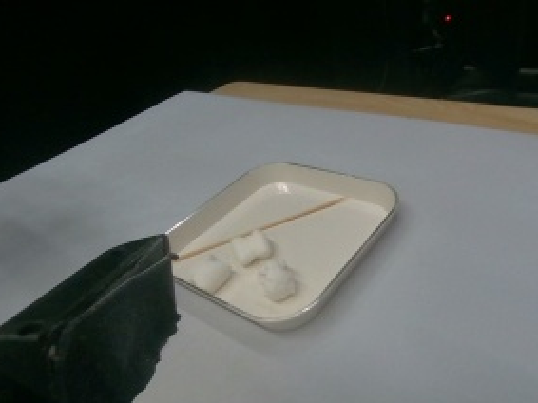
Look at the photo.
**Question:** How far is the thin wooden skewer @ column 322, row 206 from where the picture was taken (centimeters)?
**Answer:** about 34.3cm

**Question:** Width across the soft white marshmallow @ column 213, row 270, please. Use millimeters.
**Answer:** about 23mm

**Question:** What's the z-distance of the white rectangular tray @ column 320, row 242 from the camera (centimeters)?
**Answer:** about 30.9cm

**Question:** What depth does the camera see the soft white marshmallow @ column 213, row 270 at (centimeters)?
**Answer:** about 28.4cm

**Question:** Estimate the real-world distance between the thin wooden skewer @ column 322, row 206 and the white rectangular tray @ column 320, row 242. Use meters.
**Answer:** about 0.044m

